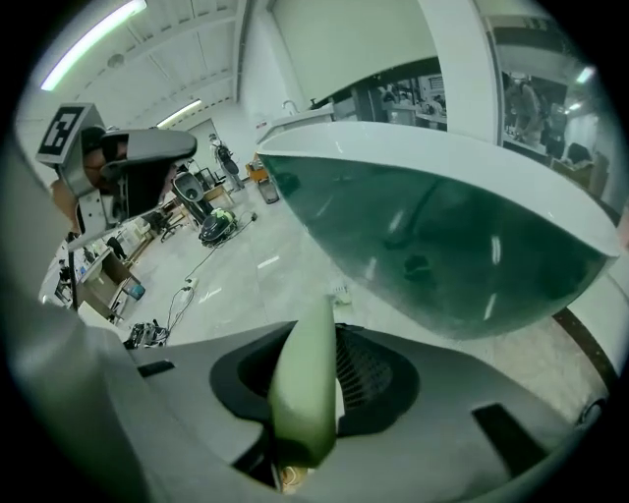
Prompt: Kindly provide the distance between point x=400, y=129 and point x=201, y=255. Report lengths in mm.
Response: 1894 mm.

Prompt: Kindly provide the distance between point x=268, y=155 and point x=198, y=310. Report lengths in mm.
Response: 993 mm.

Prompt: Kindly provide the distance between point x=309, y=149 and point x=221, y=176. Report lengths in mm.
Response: 4834 mm.

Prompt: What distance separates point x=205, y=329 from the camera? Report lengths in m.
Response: 0.652 m.

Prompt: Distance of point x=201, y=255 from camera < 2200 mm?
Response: Yes.

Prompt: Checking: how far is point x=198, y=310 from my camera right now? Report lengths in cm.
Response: 76.9 cm.

